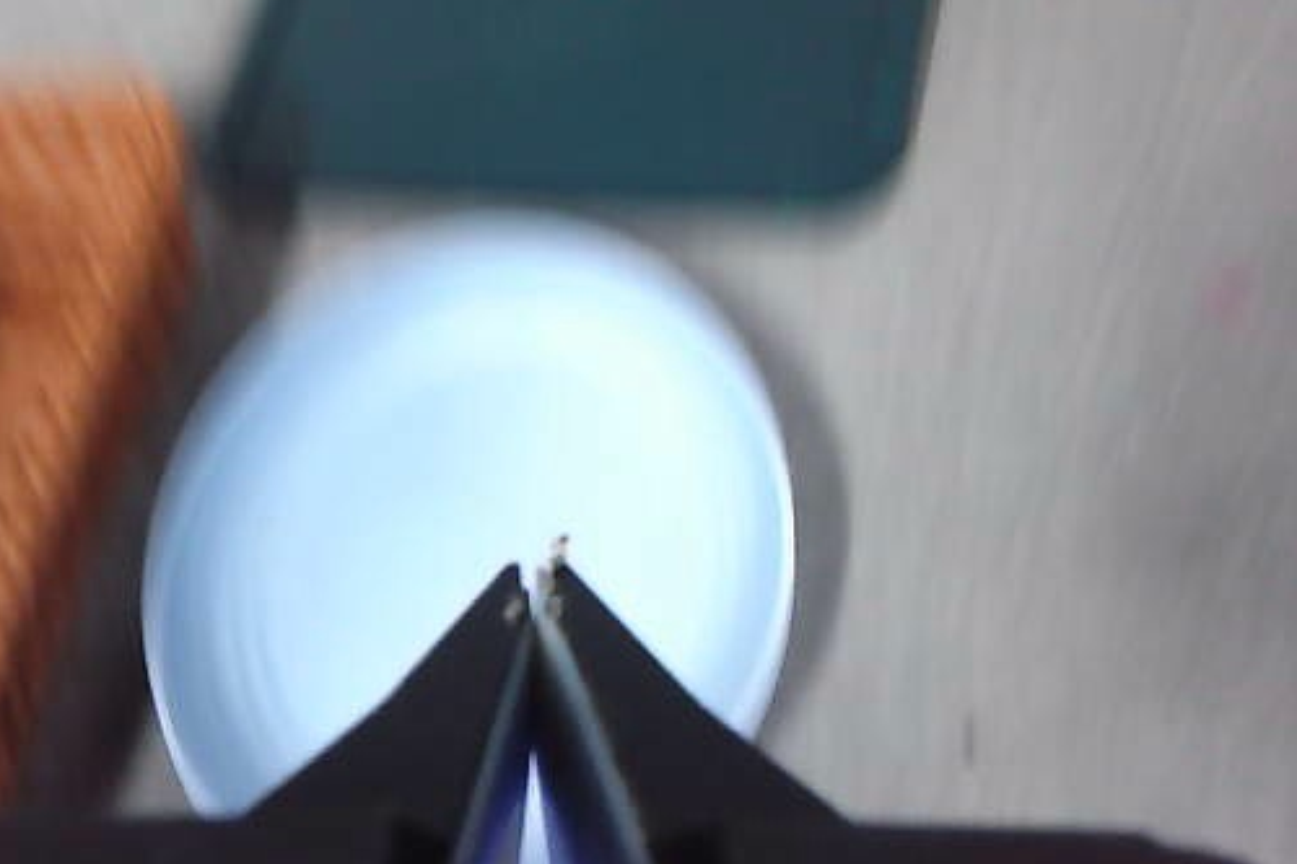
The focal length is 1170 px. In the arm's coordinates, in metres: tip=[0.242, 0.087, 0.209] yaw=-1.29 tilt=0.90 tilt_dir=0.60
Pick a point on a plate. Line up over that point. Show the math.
Plate: at (463, 447)
Where the gripper would land: (831, 830)
Gap right in the image ≈ -0.105 m
Gap up in the image ≈ 0.118 m
Image right, in the arm's axes = (cos(yaw), sin(yaw)) = (cos(-1.29), sin(-1.29)) = (0.277, -0.961)
Image up, in the arm's axes = (-sin(yaw), cos(yaw)) = (0.961, 0.277)
Move = gap right × image right + gap up × image up = -0.105 × (0.277, -0.961) + 0.118 × (0.961, 0.277) = (0.084, 0.134) m
Target = tip + move = (0.242, 0.087) + (0.084, 0.134) = (0.326, 0.221) m
Distance to move = √(0.084² + 0.134²) = 0.158 m
Already lined up (within 0.02 m)? 0.158 ≥ 0.02, so no
